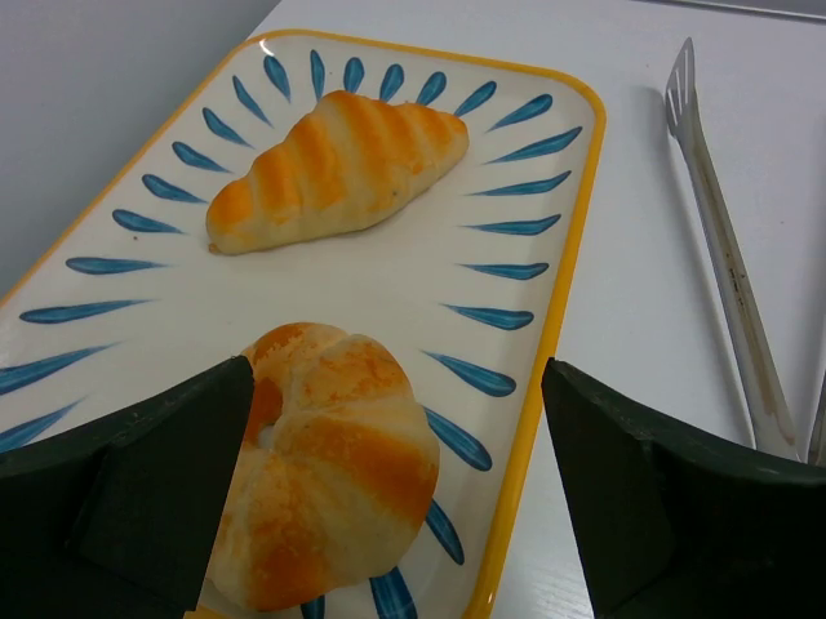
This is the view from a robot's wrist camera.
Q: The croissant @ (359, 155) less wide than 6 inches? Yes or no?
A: Yes
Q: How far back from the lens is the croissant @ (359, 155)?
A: From where the picture was taken, the croissant @ (359, 155) is about 10.1 inches away.
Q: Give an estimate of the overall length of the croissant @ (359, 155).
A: Along its longest axis, the croissant @ (359, 155) measures 5.3 inches.
